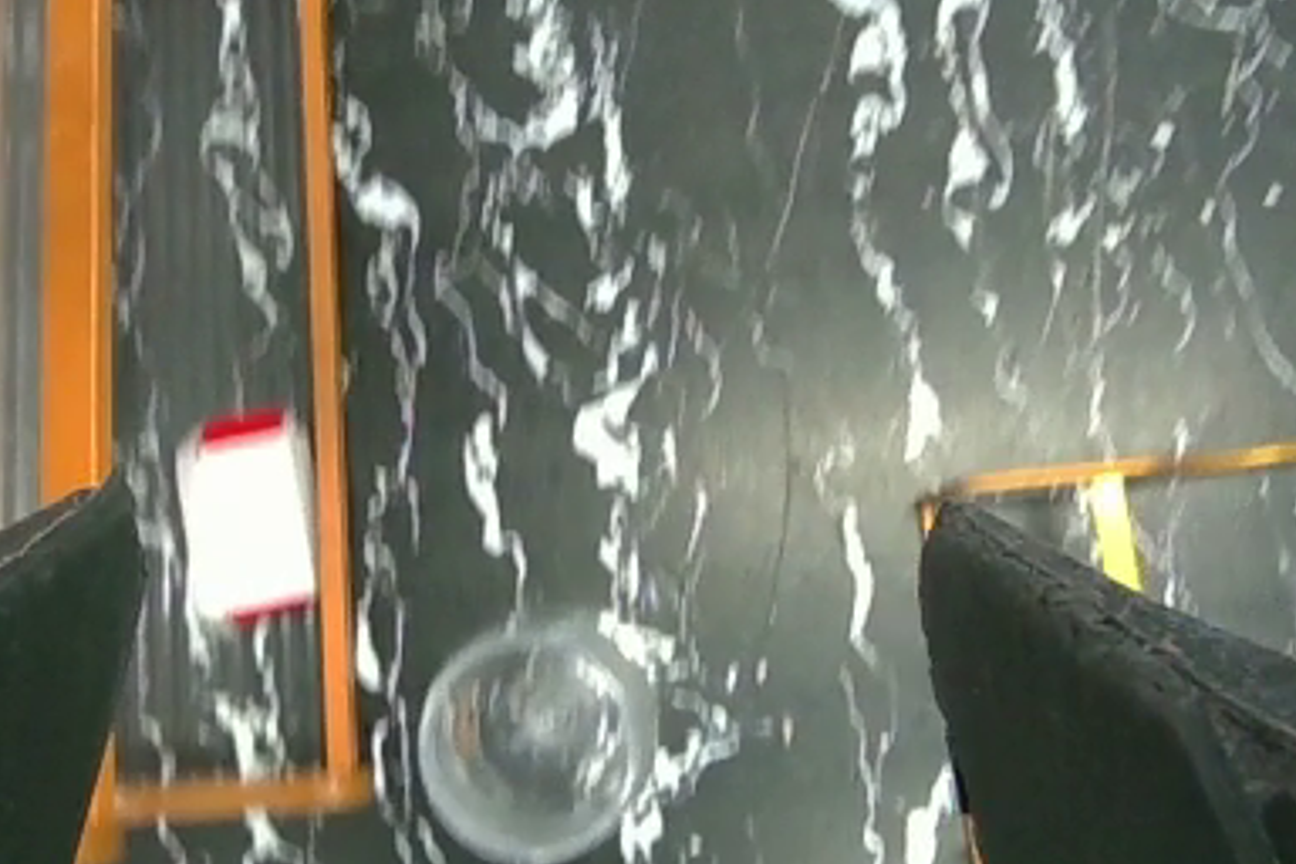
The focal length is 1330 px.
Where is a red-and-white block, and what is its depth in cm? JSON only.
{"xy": [244, 477], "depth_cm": 52.8}
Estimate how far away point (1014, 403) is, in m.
0.53
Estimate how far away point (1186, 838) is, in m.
0.09
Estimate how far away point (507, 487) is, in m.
0.54
